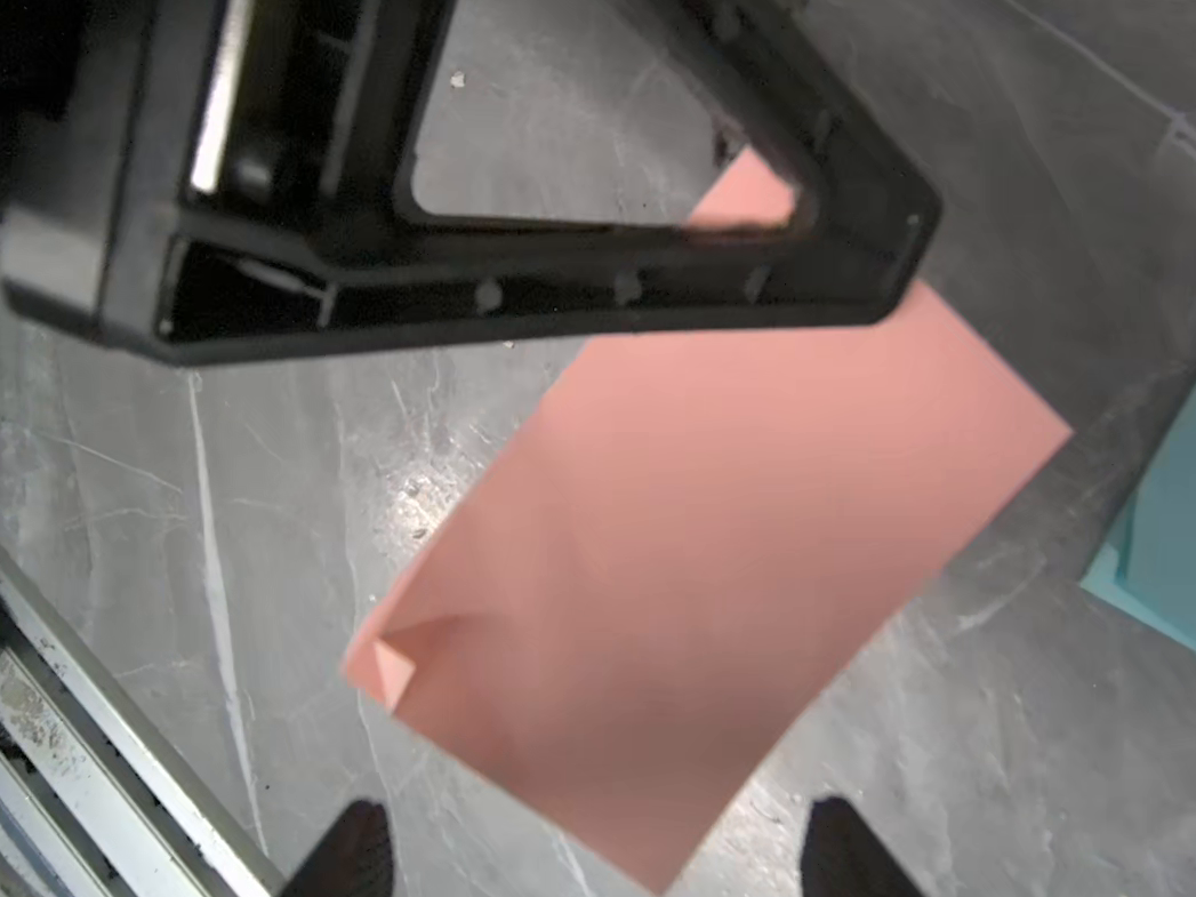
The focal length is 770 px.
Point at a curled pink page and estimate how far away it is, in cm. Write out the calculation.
Pixel: (733, 487)
Opposite edges: (543, 398), (843, 665)
Span in the image = √((843 − 543)² + (665 − 398)²) = 402 px
Physical span ≈ 5.2 cm
Depth = focal length × physical span ÷ span in the image = 770 × 5.2 ÷ 402 = 10.0 cm
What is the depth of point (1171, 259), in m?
0.187
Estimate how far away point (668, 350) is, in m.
0.091
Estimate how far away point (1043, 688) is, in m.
0.194
